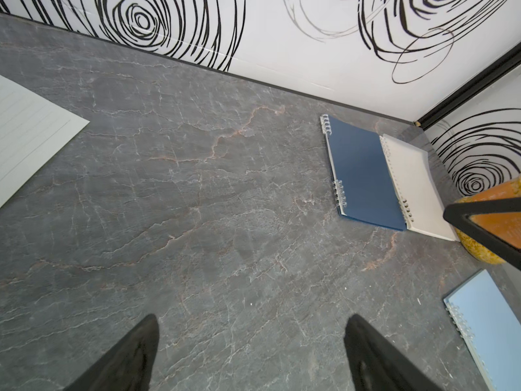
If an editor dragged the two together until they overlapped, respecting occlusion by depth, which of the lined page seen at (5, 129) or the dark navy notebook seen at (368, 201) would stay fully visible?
The lined page

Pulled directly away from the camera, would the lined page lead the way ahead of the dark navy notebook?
No

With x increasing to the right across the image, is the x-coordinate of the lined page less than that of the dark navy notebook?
Yes

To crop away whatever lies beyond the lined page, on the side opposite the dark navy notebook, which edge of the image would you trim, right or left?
Left

